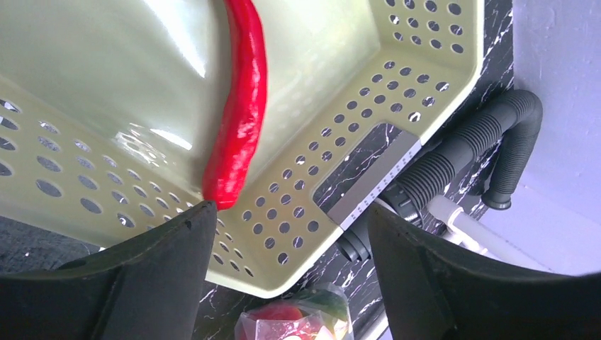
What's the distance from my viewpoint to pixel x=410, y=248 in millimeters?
96 millimeters

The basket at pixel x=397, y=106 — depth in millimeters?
223 millimeters

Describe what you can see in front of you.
A cream-coloured plastic basket with round holes in its sides sits on a dark speckled surface, with a long red pepper-shaped item inside it. Beside it are a black ribbed hose and a white tube-like object near a pale wall, and something red and green in clear plastic lies close to your dark gripper fingers. The gripper comes in from the bottom edge of the view.

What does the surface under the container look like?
Dark, speckled, stone-like

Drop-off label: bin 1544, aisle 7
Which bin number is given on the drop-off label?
The label gives bin 1544.

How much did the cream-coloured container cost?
I can't tell its price from the photo.

